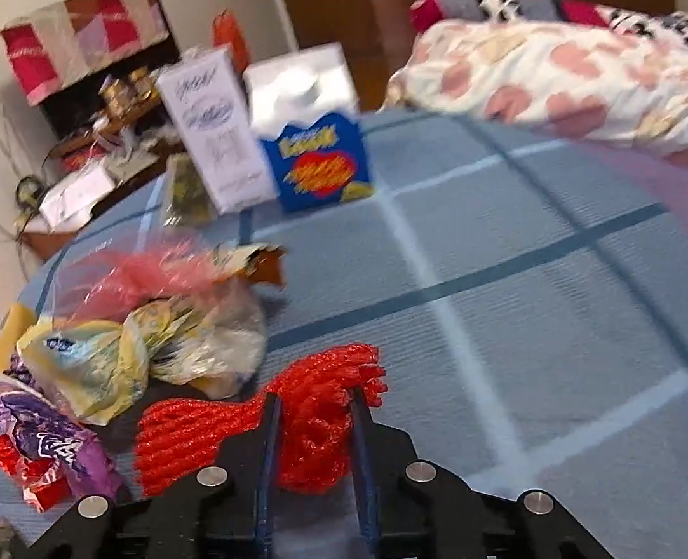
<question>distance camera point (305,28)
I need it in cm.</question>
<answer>334.7 centimeters</answer>
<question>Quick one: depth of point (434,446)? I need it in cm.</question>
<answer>14.7 centimeters</answer>
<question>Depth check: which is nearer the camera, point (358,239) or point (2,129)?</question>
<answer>point (358,239)</answer>
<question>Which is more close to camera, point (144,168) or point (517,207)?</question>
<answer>point (517,207)</answer>
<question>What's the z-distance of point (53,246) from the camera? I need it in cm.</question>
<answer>109.6 centimeters</answer>
